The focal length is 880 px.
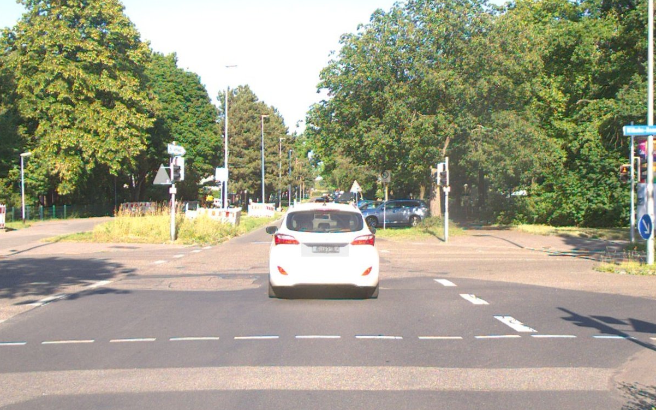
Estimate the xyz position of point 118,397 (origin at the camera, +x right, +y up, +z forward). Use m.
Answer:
(-1.68, -1.47, 7.10)

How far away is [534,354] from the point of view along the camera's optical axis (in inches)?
361

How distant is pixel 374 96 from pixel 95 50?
31.7 m

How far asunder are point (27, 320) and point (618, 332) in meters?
7.66

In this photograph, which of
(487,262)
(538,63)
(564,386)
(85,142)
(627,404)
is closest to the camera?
(627,404)

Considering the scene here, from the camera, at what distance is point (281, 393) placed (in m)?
7.17

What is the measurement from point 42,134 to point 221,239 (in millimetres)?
30668

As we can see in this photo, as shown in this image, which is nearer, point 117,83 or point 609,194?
point 609,194

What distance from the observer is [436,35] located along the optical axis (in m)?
38.6

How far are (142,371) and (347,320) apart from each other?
3901 mm

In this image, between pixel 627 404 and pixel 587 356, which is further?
pixel 587 356

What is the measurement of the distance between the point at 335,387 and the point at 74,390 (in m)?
2.17

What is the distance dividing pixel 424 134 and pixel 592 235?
27.0ft

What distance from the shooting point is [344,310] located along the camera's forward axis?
12648mm

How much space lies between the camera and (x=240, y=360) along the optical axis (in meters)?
8.63

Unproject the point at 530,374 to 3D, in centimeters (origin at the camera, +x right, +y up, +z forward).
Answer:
(183, -146, 791)

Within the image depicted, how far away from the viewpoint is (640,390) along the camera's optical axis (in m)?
7.41

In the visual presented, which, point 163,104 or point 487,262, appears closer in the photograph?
point 487,262

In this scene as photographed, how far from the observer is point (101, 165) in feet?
232

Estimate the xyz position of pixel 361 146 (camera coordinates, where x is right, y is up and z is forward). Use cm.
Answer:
(160, 265, 4201)

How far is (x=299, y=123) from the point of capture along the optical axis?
143 feet

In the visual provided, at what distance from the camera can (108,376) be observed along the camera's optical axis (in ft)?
26.0

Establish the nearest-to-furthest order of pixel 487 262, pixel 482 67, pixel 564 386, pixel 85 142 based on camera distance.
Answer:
pixel 564 386
pixel 487 262
pixel 482 67
pixel 85 142
